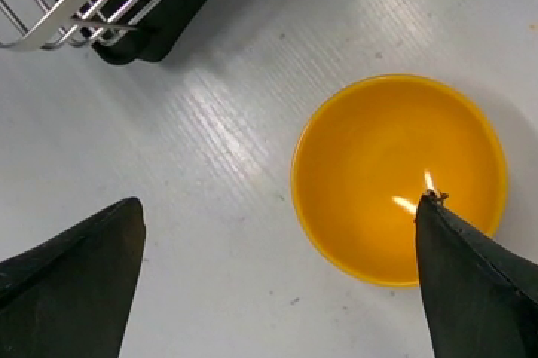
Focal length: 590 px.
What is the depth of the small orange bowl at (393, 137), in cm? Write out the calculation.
True size: about 11.1 cm
Edges: (306, 233), (484, 118)
Size in the image = sqrt((484 - 306)^2 + (233 - 118)^2) = 212 px
Depth = focal length * true size / size in the image = 590 * 11.1 / 212 = 30.9 cm
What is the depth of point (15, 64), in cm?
42.6
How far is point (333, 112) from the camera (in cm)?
31.7
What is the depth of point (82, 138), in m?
0.413
